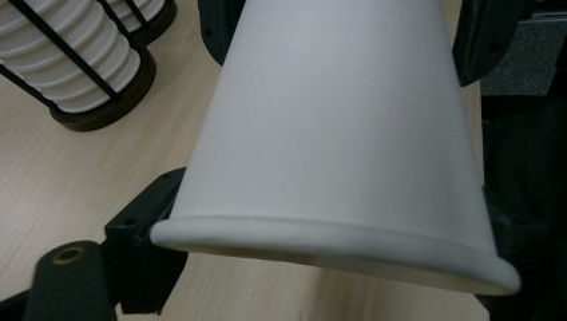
Does this frame include the cup racks? Answer yes or no.

Yes.

Okay, the point at column 103, row 254 versus the point at column 357, row 296: which one's closer to the camera?

The point at column 103, row 254.

Tell me how far into the scene the point at column 166, row 198 sits, measured from the camera.

7.4 centimetres.

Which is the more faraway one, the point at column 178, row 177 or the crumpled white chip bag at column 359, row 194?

Not in the image.

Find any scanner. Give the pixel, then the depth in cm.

Not in frame.

